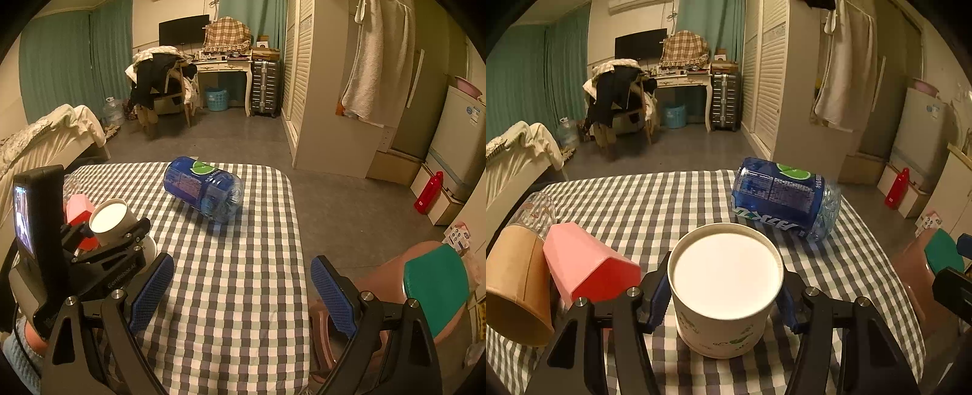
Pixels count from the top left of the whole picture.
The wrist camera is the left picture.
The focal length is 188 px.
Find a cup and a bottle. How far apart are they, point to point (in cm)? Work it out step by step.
Cup: pixel (110, 217), depth: about 16.7 cm
Bottle: pixel (203, 189), depth: about 23.1 cm
Gap across the image: about 10.0 cm
Depth gap = 23.1 - 16.7 = 6.4 cm
Total distance = sqrt(gap across the image^2 + depth gap^2) = sqrt(10.0^2 + 6.4^2) = 11.9 cm
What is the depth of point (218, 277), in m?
0.209
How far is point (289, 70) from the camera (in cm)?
164.6
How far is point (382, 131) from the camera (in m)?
0.960
